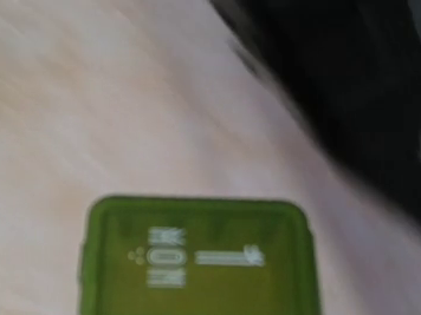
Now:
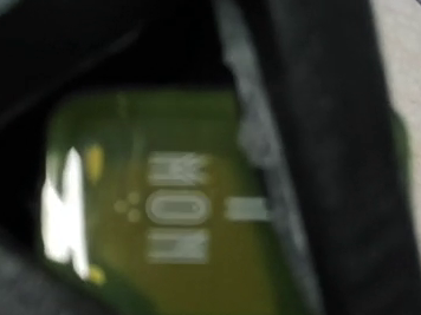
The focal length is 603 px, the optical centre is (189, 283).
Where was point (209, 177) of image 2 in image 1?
moved
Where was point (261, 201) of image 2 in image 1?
moved
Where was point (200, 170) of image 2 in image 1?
moved
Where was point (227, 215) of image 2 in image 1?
moved
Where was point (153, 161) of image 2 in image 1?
moved
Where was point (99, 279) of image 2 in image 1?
moved
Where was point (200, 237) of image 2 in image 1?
moved
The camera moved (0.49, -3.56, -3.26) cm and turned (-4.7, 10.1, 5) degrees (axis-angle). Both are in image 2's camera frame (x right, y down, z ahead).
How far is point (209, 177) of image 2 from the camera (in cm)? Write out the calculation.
Match in image 1: it moved, so can't triangulate
Estimated depth ~ 6.3 cm
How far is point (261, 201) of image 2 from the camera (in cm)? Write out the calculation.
Match in image 1: it moved, so can't triangulate
Estimated depth ~ 6.3 cm
